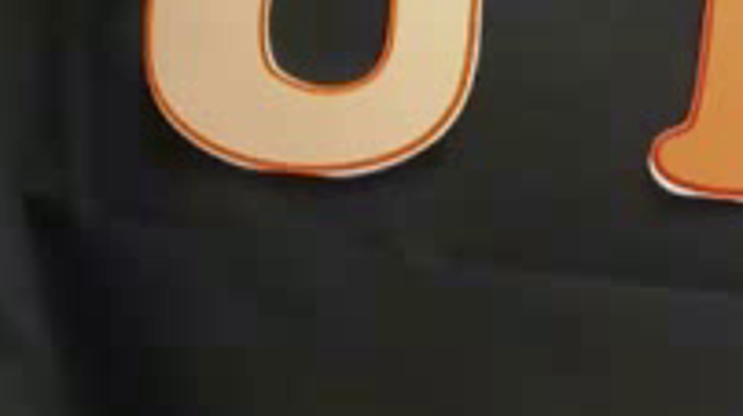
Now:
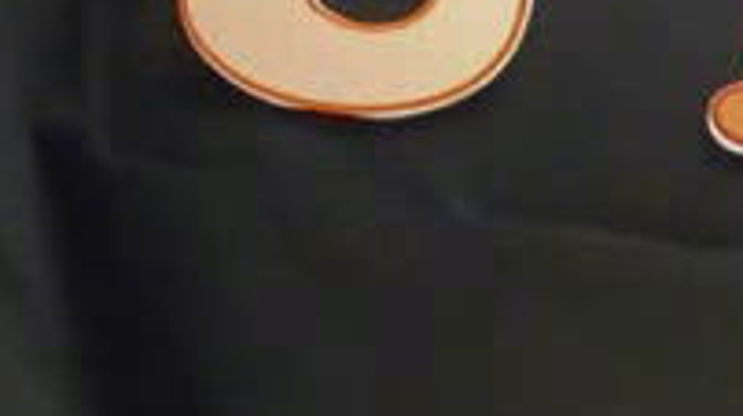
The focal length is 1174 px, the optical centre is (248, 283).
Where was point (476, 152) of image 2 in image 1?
[431, 205]
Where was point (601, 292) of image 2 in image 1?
[556, 332]
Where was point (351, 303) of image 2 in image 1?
[322, 351]
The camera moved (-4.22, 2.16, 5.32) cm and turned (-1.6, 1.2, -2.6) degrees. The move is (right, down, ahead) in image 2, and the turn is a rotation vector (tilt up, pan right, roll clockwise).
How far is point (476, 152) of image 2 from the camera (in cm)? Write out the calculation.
In image 1: (431, 205)
Lens distortion: too large to triangulate
Estimated depth ≈ 85.9 cm
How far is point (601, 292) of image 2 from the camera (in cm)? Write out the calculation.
In image 1: (556, 332)
Lens distortion: too large to triangulate
Estimated depth ≈ 83.7 cm
